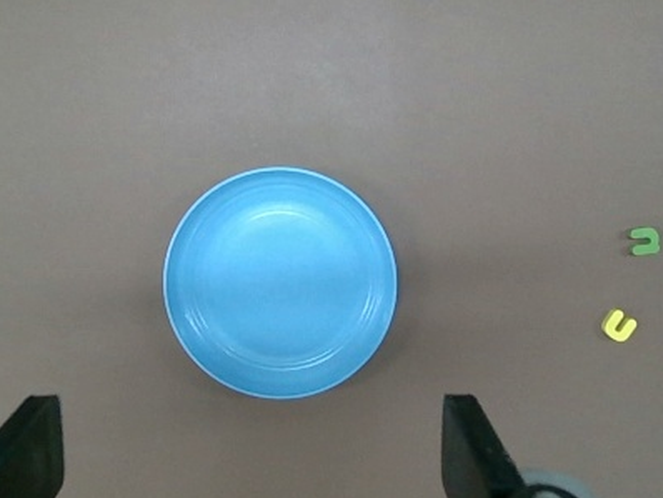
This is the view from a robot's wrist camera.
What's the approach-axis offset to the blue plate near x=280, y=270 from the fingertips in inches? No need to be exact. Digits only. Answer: 16
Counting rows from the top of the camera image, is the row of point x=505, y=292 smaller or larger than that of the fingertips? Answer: smaller
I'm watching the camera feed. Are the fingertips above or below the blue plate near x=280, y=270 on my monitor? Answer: below
